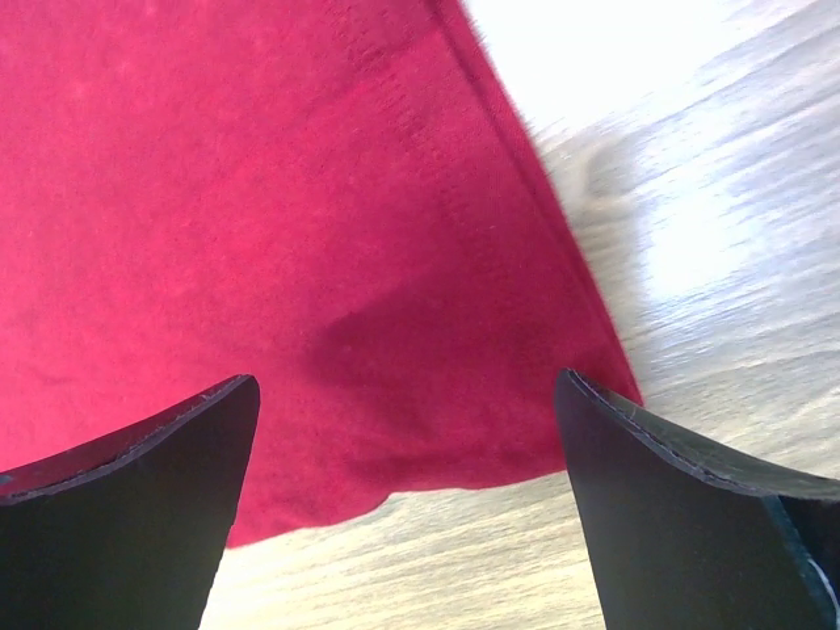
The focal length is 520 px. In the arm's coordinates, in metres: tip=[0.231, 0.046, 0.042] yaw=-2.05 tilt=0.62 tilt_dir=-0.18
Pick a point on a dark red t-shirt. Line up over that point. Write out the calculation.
Dark red t-shirt: pixel (263, 197)
Where the gripper would land: (418, 362)
Offset right in the picture ≈ -0.047 m
Offset up in the picture ≈ 0.052 m
Picture right, in the arm's axes = (cos(yaw), sin(yaw)) = (cos(-2.05), sin(-2.05)) = (-0.461, -0.887)
Picture up, in the arm's axes = (-sin(yaw), cos(yaw)) = (0.887, -0.461)
Move = offset right × picture right + offset up × picture up = -0.047 × (-0.461, -0.887) + 0.052 × (0.887, -0.461) = (0.068, 0.018) m
Goal = tip + move = (0.231, 0.046) + (0.068, 0.018) = (0.299, 0.064) m
Distance to move = √(0.068² + 0.018²) = 0.070 m
Lined up already (within 0.02 m)? 0.070 ≥ 0.02, so no
